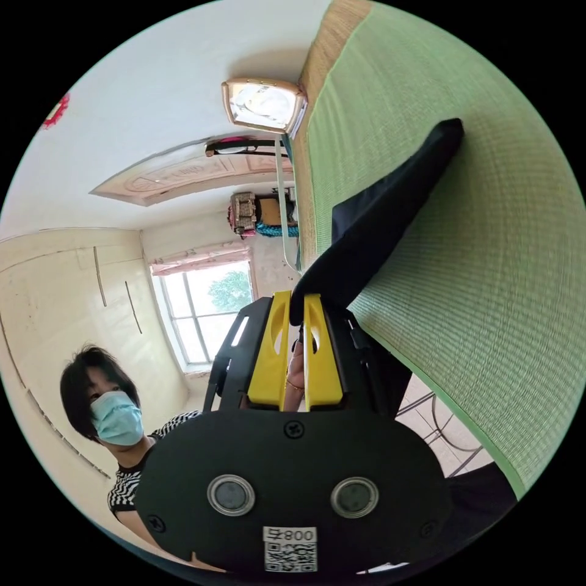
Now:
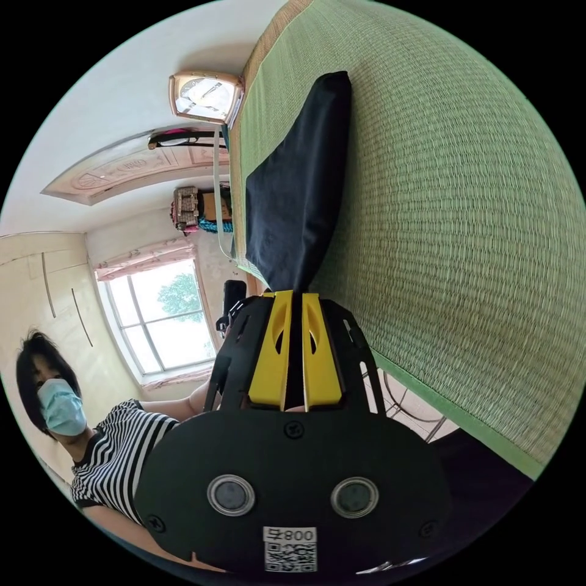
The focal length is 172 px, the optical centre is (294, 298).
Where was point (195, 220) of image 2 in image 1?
[253, 225]
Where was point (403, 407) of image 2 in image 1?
[444, 433]
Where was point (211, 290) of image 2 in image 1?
[264, 292]
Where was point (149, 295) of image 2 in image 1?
[201, 290]
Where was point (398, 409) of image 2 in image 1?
[438, 435]
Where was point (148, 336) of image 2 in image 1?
[198, 329]
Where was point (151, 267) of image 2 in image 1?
[206, 266]
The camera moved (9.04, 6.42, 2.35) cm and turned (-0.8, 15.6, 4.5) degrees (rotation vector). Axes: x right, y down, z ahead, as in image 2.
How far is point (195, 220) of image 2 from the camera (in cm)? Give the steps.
Same point in image 1: (253, 225)
Lens distortion: too large to triangulate
Depth: about 186.1 cm
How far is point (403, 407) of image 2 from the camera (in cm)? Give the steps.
Same point in image 1: (444, 433)
Lens distortion: too large to triangulate
Depth: about 70.3 cm
